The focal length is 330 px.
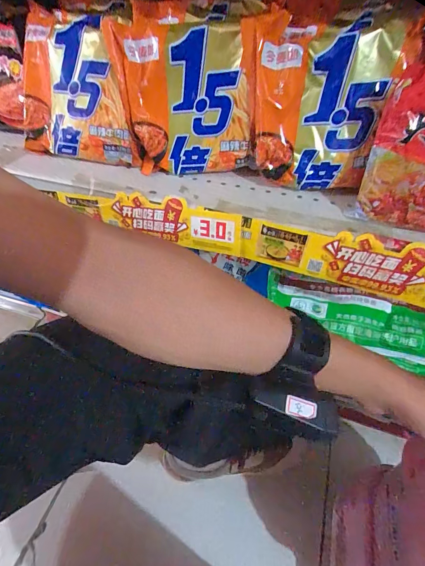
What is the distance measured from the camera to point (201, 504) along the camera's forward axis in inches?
25.60

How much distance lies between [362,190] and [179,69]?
0.739 ft

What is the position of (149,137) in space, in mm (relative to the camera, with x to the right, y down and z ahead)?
(-73, -171, 378)

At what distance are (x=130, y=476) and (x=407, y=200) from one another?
2.254 ft

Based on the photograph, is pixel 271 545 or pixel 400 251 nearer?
pixel 400 251

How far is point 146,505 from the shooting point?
0.65 metres

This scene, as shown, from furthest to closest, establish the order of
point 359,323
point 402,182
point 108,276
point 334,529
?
1. point 334,529
2. point 359,323
3. point 402,182
4. point 108,276

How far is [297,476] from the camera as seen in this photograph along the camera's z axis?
0.64m

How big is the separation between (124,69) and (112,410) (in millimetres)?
384

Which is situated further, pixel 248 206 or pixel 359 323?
pixel 359 323

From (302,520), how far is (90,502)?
40.4 cm

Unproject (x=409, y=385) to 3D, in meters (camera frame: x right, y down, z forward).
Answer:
(0.168, 0.087, 0.281)

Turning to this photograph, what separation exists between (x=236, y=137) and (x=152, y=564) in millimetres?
725

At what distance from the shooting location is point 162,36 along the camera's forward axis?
1.121 ft

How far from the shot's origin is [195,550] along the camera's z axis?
615 millimetres

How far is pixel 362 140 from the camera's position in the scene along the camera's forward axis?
0.32 m

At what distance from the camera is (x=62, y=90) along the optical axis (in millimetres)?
384

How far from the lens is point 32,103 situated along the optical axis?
0.41m

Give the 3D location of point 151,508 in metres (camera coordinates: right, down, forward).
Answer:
(-0.119, 0.436, 0.651)

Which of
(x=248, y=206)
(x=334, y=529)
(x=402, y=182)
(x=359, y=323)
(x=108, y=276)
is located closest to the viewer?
(x=108, y=276)

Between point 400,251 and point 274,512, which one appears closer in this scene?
point 400,251

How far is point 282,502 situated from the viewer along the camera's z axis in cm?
63.2

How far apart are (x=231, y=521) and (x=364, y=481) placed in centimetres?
25.7
